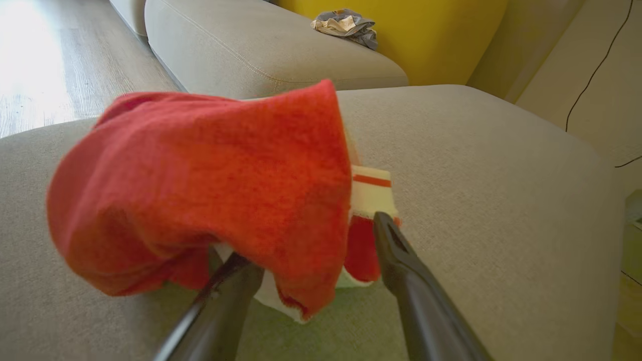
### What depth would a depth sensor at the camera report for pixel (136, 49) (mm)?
1339 mm

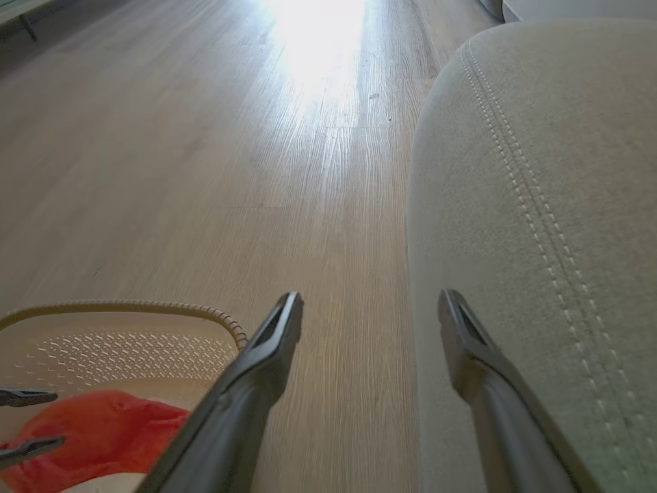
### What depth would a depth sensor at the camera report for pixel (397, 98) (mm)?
937 mm

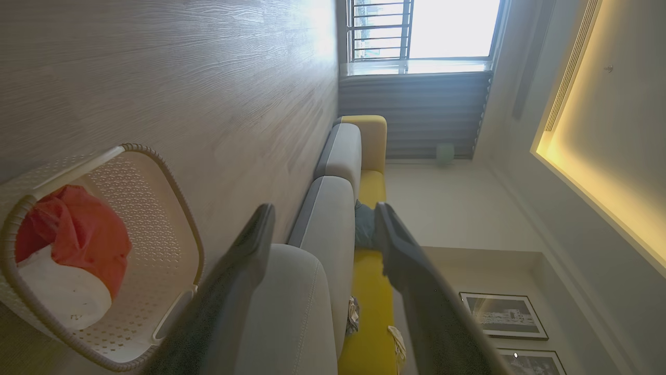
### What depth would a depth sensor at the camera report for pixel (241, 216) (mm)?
948 mm

